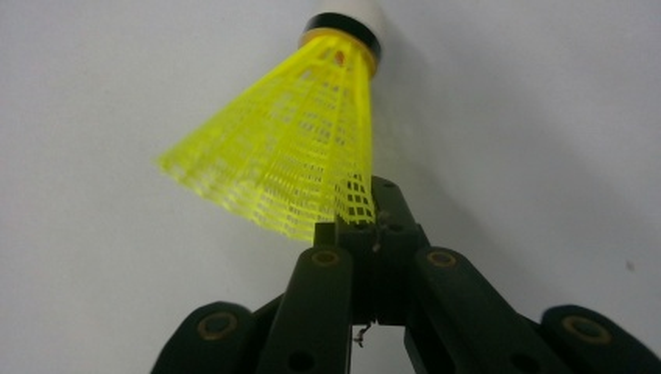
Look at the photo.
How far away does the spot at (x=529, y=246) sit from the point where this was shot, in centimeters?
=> 13.0 cm
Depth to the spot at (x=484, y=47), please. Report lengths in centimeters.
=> 13.5 cm
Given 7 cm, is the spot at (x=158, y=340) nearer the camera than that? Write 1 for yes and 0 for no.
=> 0
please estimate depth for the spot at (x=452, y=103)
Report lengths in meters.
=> 0.136 m
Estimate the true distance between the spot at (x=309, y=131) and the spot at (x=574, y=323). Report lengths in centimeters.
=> 6.7 cm
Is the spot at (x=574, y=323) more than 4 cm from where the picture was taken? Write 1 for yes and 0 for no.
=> 1
